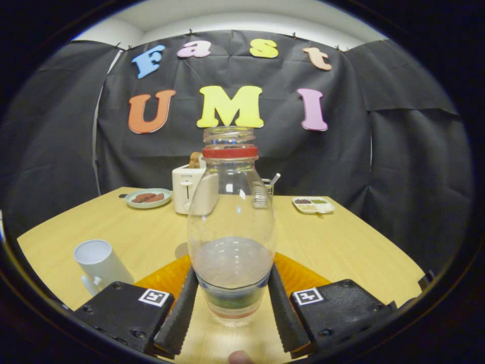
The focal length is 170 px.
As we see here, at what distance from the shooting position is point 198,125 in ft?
2.637

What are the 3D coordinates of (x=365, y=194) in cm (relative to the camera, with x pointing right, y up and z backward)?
(76.9, -8.0, -81.4)

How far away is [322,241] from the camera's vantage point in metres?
0.361

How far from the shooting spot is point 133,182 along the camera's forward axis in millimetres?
858

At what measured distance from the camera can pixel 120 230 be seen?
36.8 centimetres

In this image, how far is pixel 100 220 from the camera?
1.312ft

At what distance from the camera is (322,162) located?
0.797 metres

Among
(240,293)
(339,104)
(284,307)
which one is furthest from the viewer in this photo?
(339,104)

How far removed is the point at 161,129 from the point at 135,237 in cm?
70.5

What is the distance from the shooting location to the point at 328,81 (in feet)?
2.365

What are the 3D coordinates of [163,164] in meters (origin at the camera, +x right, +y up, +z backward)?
(-0.425, 0.113, -0.827)

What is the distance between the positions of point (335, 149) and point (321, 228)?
0.574 meters

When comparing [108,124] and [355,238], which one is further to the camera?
[108,124]

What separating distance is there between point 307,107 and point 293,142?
260 millimetres

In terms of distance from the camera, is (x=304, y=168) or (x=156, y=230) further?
(x=304, y=168)

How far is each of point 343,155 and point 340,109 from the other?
1.038ft

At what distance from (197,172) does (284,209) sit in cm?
33.3

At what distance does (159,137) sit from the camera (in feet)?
2.667

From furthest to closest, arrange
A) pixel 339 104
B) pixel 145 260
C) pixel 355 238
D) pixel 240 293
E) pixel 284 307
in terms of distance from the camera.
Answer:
pixel 339 104
pixel 355 238
pixel 145 260
pixel 240 293
pixel 284 307

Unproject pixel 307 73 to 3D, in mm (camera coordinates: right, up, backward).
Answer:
(408, 759, -737)

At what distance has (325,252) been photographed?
1.037 ft

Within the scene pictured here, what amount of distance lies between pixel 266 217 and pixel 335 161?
0.861 meters

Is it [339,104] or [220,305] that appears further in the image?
[339,104]
